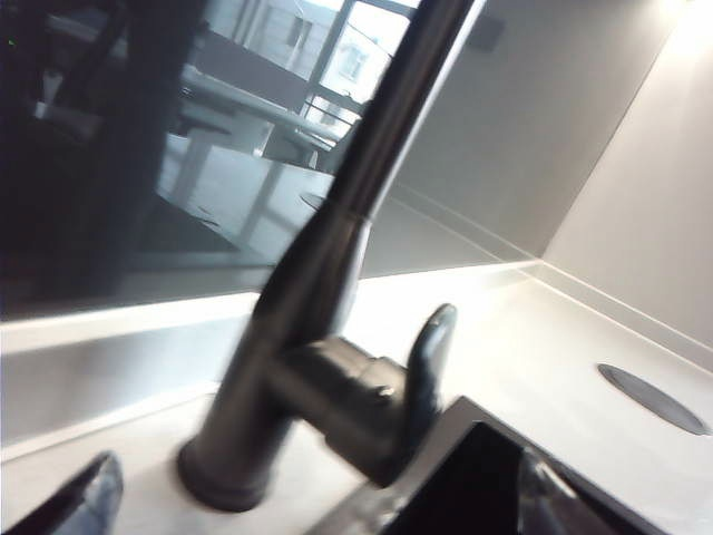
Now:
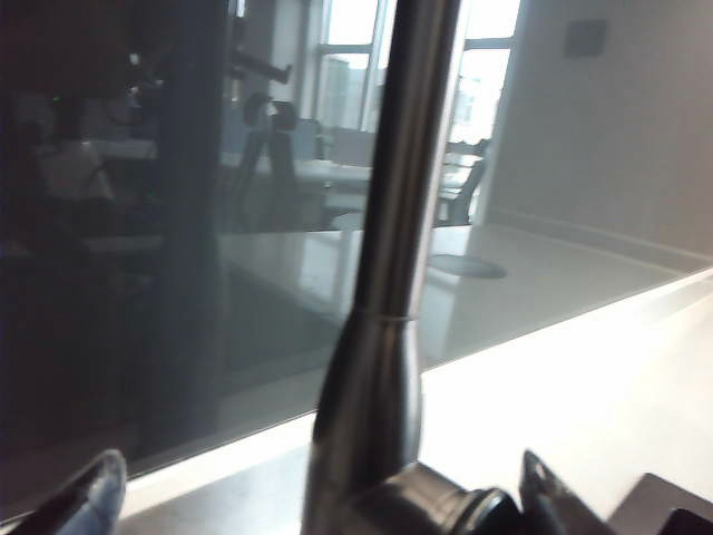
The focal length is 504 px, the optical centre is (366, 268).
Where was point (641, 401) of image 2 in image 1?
[460, 347]
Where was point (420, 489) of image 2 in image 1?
[341, 352]
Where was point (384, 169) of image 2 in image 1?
[384, 91]
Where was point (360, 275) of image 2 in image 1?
[336, 174]
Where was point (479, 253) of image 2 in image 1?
hidden
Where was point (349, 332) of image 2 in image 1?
[314, 219]
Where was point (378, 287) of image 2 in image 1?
[351, 187]
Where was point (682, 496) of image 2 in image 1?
[482, 414]
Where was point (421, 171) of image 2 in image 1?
[414, 102]
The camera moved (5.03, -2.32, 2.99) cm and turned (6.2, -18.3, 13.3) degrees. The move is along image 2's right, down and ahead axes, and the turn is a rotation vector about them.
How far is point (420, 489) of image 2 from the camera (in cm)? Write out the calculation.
Same point in image 1: (341, 352)
Lens distortion: small
Without the rotation = (341, 352) rotated by (-6.2, 18.3, -13.3) degrees = (534, 398)
Disparity in x = 534 − 420 = 114 px
Pixels from centre = 534 − 366 = 168 px
Depth = (focal length × move right − pixels from centre × move ahead) / disparity = (504 × 5.03 − 168 × 2.99) / 114 = (2535.12 − 502.32) / 114 = 2032.8 / 114 = 17.8 cm
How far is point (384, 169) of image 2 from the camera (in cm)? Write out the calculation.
Same point in image 1: (384, 91)
Lens distortion: small
Without the rotation = (384, 91) rotated by (-6.2, 18.3, -13.3) degrees = (511, 125)
Disparity in x = 511 − 384 = 127 px
Pixels from centre = 511 − 366 = 145 px
Depth = (focal length × move right − pixels from centre × move ahead) / disparity = (504 × 5.03 − 145 × 2.99) / 127 = (2535.12 − 433.55) / 127 = 2101.57 / 127 = 16.5 cm
